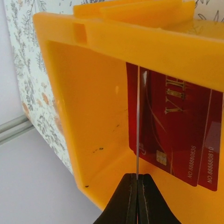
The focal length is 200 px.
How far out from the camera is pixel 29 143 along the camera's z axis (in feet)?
1.643

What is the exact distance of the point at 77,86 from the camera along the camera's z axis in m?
0.108

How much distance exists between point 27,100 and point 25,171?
0.510 ft

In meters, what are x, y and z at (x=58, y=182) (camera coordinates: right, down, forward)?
(-0.115, 0.154, 0.457)

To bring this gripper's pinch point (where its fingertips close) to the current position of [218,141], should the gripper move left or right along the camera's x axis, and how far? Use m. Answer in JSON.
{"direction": "right", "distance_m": 0.043}

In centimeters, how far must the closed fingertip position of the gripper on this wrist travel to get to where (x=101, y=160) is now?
5.3

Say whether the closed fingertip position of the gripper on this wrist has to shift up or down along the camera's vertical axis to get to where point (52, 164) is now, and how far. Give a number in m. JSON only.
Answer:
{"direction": "down", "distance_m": 0.087}

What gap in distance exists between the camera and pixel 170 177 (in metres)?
0.136

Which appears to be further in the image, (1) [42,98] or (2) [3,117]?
(2) [3,117]

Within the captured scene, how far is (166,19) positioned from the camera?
94 mm

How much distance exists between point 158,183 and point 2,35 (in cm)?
34.5

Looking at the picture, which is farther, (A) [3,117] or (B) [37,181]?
(A) [3,117]

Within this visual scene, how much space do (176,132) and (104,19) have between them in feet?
0.244

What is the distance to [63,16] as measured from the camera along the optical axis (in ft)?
0.250

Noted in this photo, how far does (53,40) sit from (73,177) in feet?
1.400

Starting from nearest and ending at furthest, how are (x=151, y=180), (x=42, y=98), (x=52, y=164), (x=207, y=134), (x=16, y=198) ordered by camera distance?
1. (x=151, y=180)
2. (x=207, y=134)
3. (x=42, y=98)
4. (x=16, y=198)
5. (x=52, y=164)

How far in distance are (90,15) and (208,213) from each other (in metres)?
0.121

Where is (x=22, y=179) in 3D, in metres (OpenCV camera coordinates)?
(-0.187, 0.143, 0.448)

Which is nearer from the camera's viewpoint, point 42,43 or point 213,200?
point 42,43

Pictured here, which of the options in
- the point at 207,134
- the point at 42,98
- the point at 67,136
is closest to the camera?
the point at 207,134

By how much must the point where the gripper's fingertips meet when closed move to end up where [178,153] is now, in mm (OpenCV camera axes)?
(29, -8, 27)

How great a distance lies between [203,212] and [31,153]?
44.5 cm

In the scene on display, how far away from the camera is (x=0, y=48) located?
359 mm

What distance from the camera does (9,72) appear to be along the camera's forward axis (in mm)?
407

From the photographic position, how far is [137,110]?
127 millimetres

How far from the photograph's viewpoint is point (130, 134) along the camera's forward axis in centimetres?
15.1

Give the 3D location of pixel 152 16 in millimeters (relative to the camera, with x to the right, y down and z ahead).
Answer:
(18, -41, 86)
